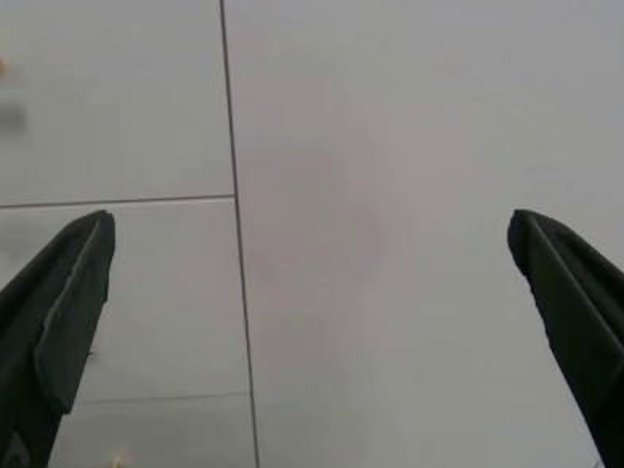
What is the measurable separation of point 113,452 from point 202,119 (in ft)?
1.453

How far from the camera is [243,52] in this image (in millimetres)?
343

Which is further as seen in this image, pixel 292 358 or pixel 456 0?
pixel 292 358

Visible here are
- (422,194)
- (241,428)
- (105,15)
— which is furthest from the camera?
(241,428)

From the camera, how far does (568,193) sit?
45.1 cm

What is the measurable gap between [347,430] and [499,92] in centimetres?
42.5

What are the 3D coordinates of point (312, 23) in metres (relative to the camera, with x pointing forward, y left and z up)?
(0.339, 0.001, 0.136)

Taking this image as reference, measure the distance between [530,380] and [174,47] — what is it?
519 millimetres

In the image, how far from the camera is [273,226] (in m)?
0.432

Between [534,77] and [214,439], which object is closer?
[534,77]

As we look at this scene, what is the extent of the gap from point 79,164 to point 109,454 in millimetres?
395

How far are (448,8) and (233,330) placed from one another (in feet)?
1.075

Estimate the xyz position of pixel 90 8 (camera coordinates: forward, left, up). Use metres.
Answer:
(0.313, 0.136, 0.138)

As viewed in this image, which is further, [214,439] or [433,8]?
[214,439]

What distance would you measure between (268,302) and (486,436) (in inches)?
14.83

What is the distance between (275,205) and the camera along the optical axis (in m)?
0.420

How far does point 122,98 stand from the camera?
349 millimetres

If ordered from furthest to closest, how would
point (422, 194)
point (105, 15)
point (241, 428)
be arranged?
point (241, 428) > point (422, 194) > point (105, 15)

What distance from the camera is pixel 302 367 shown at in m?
0.547

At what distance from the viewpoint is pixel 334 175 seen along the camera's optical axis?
0.410m

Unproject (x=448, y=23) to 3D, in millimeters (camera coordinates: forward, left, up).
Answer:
(351, -89, 139)

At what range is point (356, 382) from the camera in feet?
1.878

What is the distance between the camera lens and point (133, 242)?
0.421 m
